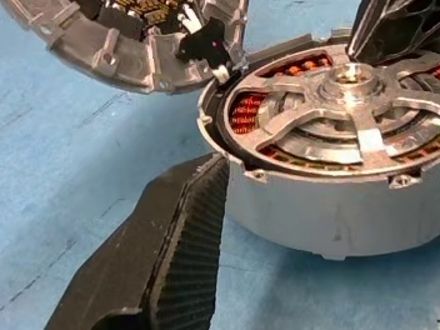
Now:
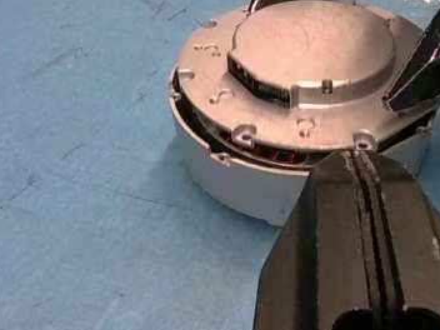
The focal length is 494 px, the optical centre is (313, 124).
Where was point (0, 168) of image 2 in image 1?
[41, 231]
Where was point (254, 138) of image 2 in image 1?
moved
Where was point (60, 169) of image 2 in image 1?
[98, 229]
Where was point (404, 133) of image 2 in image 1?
moved
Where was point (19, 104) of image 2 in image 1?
[63, 160]
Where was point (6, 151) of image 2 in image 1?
[48, 213]
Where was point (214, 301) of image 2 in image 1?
out of view
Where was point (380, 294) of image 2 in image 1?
on the gripper
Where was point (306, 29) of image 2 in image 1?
moved
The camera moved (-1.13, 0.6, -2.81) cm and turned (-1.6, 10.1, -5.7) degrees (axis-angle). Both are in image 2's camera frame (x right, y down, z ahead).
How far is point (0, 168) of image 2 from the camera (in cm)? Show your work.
Same point in image 1: (41, 231)
Lens distortion: too large to triangulate
Depth by eye: about 18.0 cm
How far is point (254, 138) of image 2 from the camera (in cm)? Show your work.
Same point in image 1: it moved, so can't triangulate
Depth by eye: about 13.9 cm
